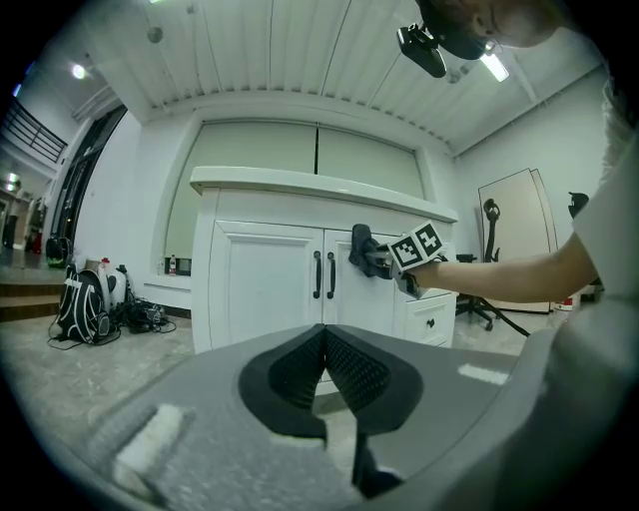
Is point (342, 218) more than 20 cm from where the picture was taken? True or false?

true

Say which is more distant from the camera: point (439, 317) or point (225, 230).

point (439, 317)

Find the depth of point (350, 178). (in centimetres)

173.0

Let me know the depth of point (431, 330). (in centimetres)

45.8

